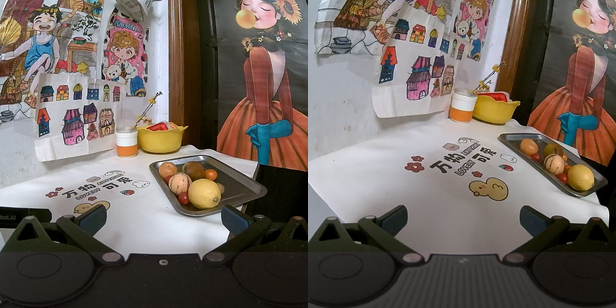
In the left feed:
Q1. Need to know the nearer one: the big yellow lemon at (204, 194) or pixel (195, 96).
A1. the big yellow lemon at (204, 194)

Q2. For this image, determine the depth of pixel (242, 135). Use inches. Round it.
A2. 34 in

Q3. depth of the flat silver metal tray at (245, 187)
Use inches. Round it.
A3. 14 in

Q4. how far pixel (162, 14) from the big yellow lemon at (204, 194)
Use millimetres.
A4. 925 mm

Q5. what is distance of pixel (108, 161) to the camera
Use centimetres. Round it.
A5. 61 cm

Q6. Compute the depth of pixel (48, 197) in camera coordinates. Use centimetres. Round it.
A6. 34 cm

